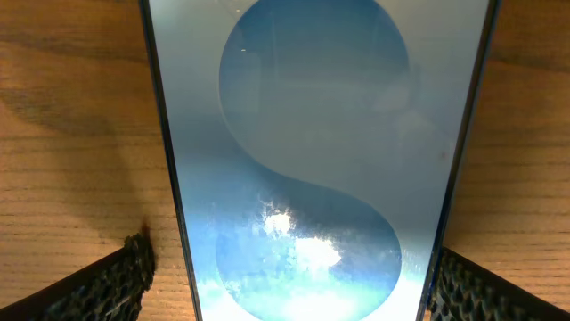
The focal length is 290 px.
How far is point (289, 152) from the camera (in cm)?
7.3
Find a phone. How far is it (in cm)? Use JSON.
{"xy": [315, 89], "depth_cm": 6.7}
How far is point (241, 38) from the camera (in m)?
0.064
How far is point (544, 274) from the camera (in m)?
0.096
